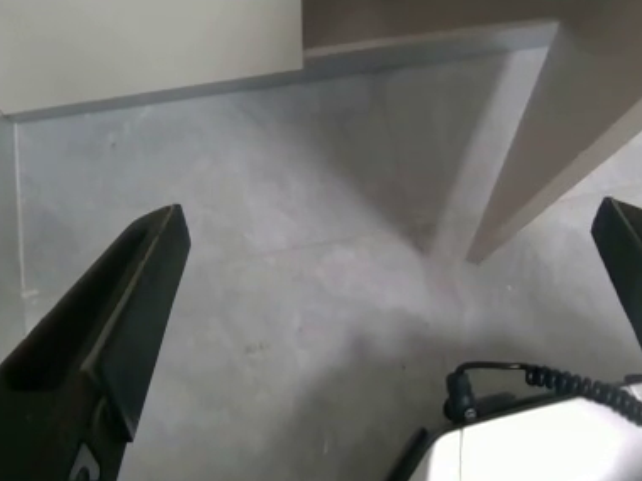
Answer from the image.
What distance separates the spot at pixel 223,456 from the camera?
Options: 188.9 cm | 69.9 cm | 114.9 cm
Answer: 69.9 cm
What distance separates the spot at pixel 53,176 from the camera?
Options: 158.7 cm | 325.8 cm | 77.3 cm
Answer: 77.3 cm
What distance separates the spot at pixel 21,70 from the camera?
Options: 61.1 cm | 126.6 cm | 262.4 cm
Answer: 61.1 cm
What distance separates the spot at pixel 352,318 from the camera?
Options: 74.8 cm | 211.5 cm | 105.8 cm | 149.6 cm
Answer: 74.8 cm
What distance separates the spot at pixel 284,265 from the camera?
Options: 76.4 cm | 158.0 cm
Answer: 76.4 cm
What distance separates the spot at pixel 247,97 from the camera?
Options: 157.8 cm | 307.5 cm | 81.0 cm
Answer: 81.0 cm
